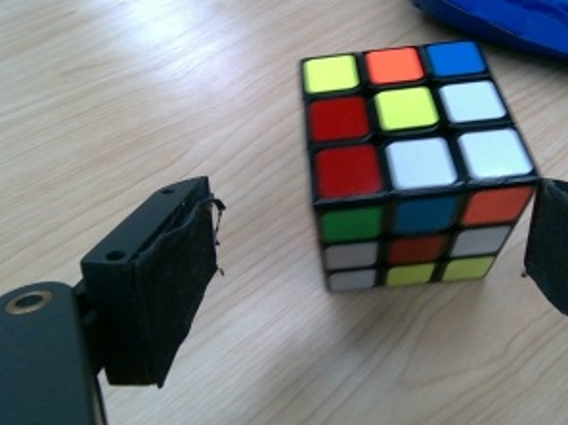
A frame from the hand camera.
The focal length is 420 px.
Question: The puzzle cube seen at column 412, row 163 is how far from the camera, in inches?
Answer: Somewhere near 4.1in.

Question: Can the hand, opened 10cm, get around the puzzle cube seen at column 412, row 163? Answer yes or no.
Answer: yes

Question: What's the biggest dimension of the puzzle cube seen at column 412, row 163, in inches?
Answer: I'd say 3.0in.

